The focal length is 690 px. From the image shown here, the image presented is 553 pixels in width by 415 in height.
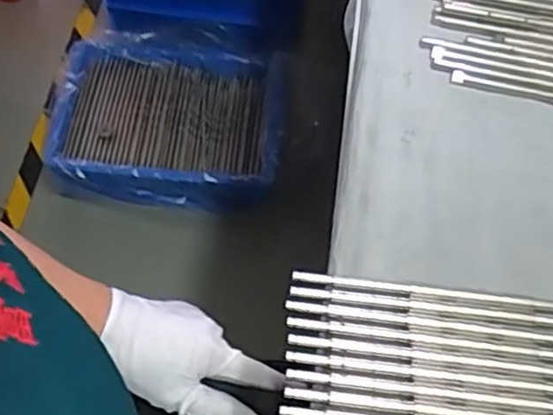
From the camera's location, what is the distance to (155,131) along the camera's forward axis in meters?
1.310

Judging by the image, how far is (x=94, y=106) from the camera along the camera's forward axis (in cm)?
131.7

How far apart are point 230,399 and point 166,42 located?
1.043m

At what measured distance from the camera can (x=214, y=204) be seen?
4.095ft

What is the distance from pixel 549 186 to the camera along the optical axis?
1.516 ft

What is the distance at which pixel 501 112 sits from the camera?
501mm

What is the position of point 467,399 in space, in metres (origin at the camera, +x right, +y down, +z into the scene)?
(0.103, 0.104, 0.375)

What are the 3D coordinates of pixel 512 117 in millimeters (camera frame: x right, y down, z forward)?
(170, -65, 498)

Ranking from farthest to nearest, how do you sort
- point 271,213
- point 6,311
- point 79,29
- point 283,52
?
point 79,29, point 283,52, point 271,213, point 6,311

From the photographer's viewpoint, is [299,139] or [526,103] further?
[299,139]

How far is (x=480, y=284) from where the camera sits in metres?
0.414

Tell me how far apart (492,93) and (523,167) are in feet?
0.231

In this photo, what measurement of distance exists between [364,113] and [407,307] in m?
0.146

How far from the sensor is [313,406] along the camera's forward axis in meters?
0.368

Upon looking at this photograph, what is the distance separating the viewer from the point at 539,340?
1.304 feet

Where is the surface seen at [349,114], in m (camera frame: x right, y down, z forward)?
(0.051, -0.065, 0.482)

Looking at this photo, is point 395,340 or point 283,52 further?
point 283,52

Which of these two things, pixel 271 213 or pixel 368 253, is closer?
pixel 368 253

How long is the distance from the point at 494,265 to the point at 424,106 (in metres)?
0.133

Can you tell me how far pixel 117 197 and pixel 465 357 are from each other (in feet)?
3.209

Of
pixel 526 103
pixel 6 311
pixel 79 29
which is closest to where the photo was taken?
pixel 6 311

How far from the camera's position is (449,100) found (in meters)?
0.503

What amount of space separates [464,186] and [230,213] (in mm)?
816
